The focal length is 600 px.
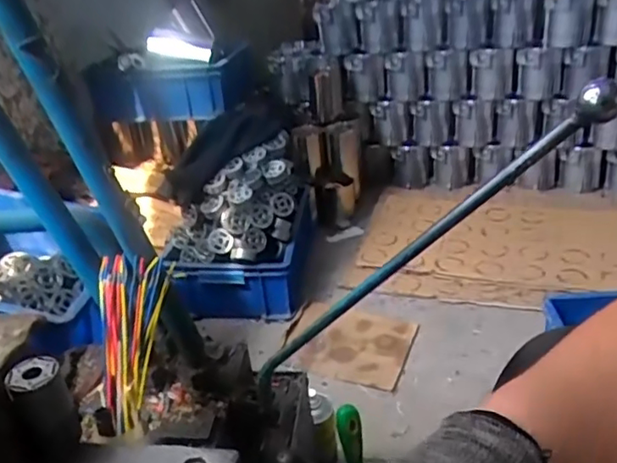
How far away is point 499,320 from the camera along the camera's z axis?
1.274m

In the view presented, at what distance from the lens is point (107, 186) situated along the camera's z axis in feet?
1.705

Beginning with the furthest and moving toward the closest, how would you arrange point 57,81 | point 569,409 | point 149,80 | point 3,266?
point 149,80 → point 3,266 → point 57,81 → point 569,409

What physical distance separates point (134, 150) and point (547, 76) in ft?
4.041

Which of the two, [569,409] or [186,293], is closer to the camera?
[569,409]

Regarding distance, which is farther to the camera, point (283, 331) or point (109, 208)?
point (283, 331)

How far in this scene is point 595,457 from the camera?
0.306 m

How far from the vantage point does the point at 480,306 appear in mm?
1311

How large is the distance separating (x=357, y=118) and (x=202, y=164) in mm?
711

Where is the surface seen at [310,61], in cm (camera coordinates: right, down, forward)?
(0.6, -49.7, 176.6)

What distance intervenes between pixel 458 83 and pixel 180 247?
979mm

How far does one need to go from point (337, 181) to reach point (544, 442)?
55.95 inches

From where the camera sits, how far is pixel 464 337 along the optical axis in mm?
1218

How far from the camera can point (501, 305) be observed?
130.8 cm

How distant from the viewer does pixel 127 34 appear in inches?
68.93

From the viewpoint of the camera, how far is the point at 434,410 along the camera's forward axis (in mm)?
1058

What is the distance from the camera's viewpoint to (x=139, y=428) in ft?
1.797

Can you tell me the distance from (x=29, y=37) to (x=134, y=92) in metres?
1.236

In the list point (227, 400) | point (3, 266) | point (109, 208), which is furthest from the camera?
point (3, 266)

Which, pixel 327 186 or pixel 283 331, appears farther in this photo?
pixel 327 186

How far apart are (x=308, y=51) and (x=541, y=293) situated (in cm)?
101.2

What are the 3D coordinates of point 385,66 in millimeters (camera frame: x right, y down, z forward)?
(236, -508, 1860)

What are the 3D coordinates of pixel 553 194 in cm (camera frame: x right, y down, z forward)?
(70.7, -10.6, 173.9)
